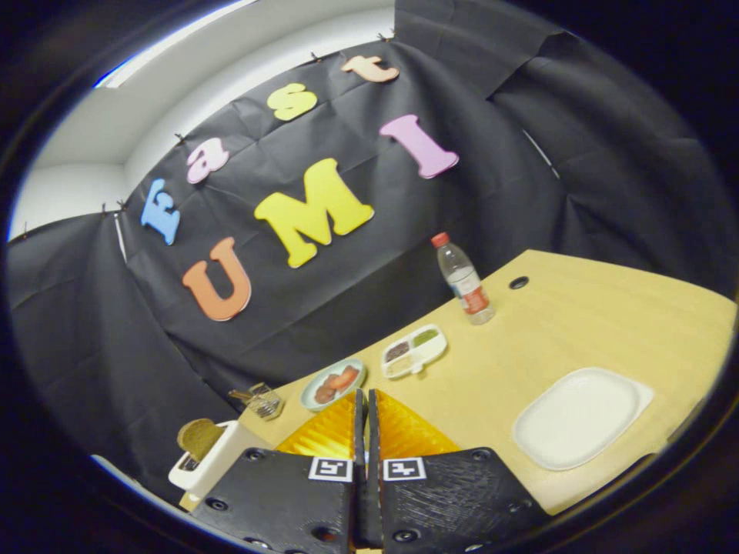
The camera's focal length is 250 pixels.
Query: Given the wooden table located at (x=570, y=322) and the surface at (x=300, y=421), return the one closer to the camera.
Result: The wooden table located at (x=570, y=322).
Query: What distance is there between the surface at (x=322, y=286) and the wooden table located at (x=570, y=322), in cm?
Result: 75.6 centimeters.
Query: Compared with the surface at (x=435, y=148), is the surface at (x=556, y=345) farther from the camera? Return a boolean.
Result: False
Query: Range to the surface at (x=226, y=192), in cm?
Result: 82.1 centimeters.
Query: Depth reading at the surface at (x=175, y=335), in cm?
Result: 80.4 centimeters.
